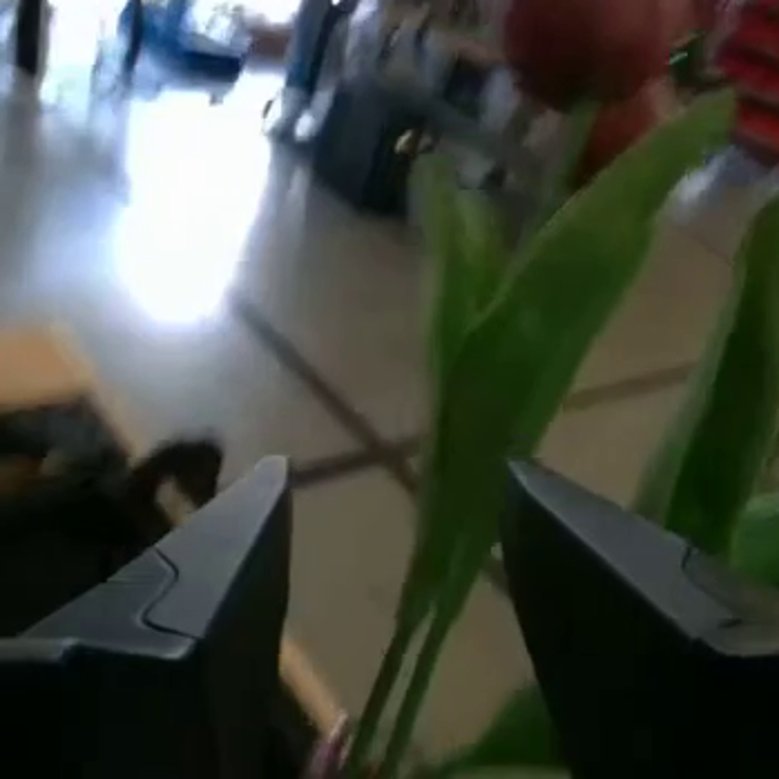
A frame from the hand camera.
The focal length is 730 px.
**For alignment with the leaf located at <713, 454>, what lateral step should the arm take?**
4.5cm right

